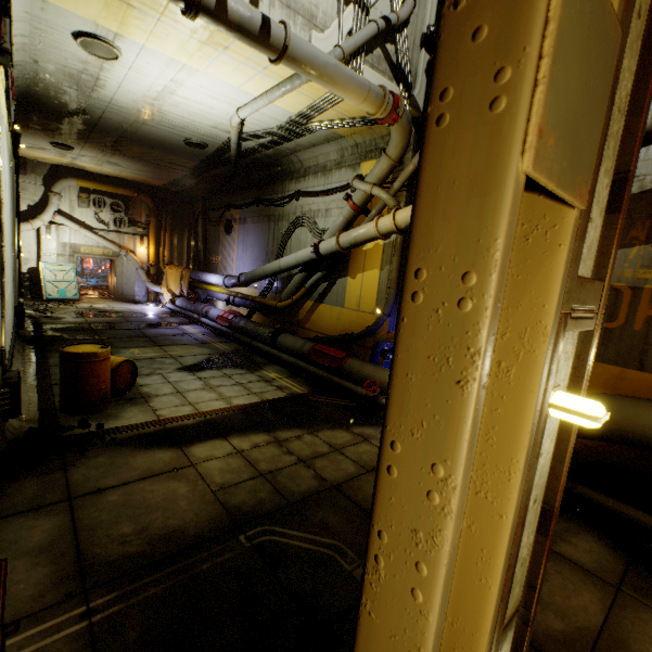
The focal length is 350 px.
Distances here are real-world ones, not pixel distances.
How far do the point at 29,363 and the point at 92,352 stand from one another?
400 centimetres

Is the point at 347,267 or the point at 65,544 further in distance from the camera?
the point at 347,267

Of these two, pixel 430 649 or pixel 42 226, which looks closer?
pixel 430 649

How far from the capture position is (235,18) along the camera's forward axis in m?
5.25

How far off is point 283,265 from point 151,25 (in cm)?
670

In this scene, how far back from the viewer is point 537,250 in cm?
109

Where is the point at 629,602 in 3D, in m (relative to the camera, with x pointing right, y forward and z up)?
(3.16, 3.65, -2.88)

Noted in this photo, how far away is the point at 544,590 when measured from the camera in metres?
3.68

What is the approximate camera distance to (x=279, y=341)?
472 inches

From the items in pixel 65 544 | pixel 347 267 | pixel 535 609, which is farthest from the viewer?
pixel 347 267

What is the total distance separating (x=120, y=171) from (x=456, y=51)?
22.1m

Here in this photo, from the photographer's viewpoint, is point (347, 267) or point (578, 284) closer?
point (578, 284)

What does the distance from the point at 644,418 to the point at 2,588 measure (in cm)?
689

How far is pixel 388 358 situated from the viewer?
9.30 m

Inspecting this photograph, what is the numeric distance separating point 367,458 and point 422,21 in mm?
10204

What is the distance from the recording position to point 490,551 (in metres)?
1.22

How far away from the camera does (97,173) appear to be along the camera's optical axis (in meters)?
19.2

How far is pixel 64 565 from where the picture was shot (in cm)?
335

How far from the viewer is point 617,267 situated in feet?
19.9

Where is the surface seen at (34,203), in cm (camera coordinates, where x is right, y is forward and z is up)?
(-1520, 1793, 638)

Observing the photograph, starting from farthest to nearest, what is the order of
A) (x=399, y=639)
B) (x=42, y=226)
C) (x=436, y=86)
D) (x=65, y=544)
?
(x=42, y=226), (x=65, y=544), (x=399, y=639), (x=436, y=86)

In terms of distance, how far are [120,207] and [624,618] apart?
24274mm

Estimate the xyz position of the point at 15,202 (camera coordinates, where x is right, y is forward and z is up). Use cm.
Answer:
(-1096, 1216, 437)
